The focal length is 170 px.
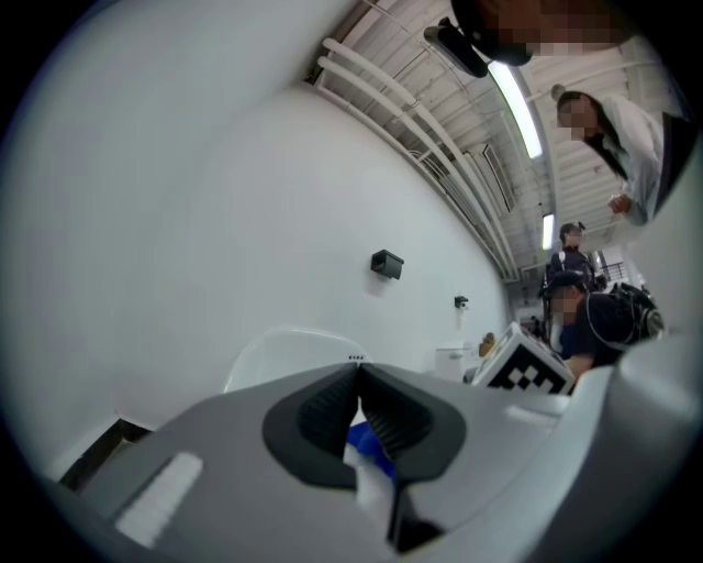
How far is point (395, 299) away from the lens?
995 mm

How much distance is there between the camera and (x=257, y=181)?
624 mm

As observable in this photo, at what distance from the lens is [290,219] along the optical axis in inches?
27.40

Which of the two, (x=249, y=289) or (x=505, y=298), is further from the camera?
(x=505, y=298)

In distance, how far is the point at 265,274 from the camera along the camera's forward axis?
0.60m

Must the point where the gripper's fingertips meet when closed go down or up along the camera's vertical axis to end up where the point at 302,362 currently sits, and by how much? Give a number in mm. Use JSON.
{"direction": "down", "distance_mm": 140}

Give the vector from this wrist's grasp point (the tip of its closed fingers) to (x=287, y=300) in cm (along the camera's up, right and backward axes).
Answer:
(-2.4, -27.2, -52.9)

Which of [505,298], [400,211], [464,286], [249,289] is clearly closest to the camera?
[249,289]

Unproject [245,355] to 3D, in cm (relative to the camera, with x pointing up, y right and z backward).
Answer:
(-14.9, -21.5, -28.3)

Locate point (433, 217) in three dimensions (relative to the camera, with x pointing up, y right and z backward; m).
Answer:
(0.628, 0.785, -1.467)

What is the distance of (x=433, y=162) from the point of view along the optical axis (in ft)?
4.89

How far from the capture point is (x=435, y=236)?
1.42 m

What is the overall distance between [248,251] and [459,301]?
5.695ft

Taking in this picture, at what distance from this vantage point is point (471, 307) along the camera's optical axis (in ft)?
5.59

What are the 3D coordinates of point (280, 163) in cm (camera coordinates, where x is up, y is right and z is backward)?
(59.8, -36.5, -69.6)

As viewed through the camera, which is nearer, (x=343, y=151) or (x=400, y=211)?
(x=343, y=151)

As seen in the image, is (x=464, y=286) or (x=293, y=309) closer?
(x=293, y=309)

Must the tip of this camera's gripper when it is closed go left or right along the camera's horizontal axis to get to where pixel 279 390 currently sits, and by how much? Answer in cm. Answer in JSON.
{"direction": "left", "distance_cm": 4.4}

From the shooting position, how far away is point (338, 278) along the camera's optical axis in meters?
0.79

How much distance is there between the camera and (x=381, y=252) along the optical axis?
892 millimetres

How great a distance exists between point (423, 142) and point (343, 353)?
81.34 inches

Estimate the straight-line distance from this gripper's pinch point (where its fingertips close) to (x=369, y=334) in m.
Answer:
0.77

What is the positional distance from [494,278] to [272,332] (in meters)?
3.60

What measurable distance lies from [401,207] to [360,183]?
389mm

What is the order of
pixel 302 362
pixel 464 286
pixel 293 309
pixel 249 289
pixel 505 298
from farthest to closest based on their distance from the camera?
pixel 505 298
pixel 464 286
pixel 293 309
pixel 249 289
pixel 302 362

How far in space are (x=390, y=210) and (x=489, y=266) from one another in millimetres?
2533

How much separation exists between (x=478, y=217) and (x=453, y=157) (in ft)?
3.29
